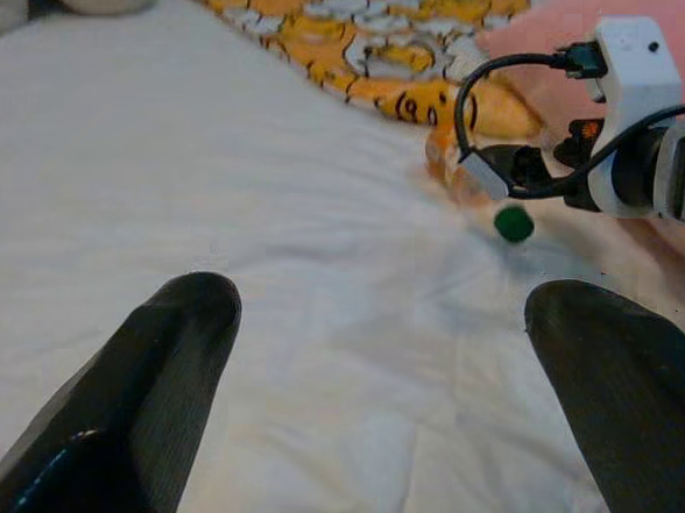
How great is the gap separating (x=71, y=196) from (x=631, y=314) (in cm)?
51.6

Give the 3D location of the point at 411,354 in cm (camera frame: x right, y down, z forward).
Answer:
(5.0, 6.9, 33.5)

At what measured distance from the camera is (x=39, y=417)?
0.202 ft

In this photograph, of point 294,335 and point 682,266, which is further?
point 682,266

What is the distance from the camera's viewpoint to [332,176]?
50.7 cm

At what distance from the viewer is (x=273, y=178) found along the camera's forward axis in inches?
19.72

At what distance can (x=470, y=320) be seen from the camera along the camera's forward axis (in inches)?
14.11

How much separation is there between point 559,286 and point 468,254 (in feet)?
1.05

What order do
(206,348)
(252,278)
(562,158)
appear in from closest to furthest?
(206,348) < (562,158) < (252,278)

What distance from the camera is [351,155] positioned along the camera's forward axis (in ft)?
1.78

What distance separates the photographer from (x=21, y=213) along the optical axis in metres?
0.45

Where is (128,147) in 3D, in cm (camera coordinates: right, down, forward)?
(-24.9, -12.8, 55.0)

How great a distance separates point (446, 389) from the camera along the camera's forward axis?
316 mm

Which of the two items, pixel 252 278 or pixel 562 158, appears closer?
pixel 562 158

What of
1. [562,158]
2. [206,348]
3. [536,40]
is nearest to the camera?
[206,348]

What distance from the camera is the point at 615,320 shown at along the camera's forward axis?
7.6cm

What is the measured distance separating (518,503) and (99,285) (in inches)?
13.38

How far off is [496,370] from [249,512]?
184mm

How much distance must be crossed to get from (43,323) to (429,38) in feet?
2.38

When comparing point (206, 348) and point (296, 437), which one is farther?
point (296, 437)

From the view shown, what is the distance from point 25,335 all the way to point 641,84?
43.6 centimetres

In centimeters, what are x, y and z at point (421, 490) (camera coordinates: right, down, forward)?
(4.6, 13.7, 27.4)

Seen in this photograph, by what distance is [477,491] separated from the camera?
27.8cm
